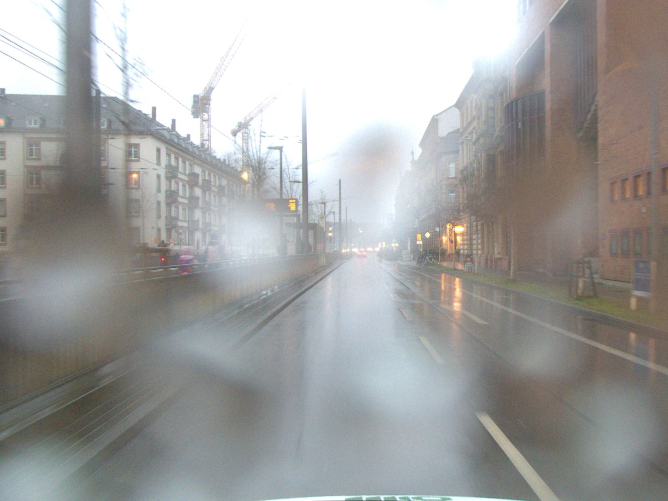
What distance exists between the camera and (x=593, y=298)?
20453 mm

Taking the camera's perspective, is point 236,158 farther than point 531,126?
No

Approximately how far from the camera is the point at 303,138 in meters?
36.8

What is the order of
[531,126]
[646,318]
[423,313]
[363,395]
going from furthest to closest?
[423,313]
[531,126]
[646,318]
[363,395]

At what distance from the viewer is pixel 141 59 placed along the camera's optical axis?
9549mm

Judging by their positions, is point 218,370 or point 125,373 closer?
point 125,373

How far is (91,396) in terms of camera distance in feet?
19.4

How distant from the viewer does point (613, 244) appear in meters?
26.7

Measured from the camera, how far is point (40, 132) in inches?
3153

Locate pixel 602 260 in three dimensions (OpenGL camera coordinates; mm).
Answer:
(11948, -418, -29500)

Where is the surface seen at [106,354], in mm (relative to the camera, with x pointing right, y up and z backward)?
(-2157, -940, -6515)

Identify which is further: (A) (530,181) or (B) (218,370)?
(A) (530,181)

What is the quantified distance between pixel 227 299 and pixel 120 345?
19.1 ft

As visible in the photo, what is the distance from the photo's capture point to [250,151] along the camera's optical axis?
21.3 metres

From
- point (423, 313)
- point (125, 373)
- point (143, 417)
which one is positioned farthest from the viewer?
point (423, 313)

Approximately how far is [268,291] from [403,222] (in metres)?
55.5

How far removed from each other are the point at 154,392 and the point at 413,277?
2561 inches

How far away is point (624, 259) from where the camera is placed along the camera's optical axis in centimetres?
2543

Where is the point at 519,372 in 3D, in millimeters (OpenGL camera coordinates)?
(2385, -1491, -8556)

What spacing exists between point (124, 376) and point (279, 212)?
23.8m

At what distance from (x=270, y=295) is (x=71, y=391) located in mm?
12482

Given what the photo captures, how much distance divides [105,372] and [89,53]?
3.02 m

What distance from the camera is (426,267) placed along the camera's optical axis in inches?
2783
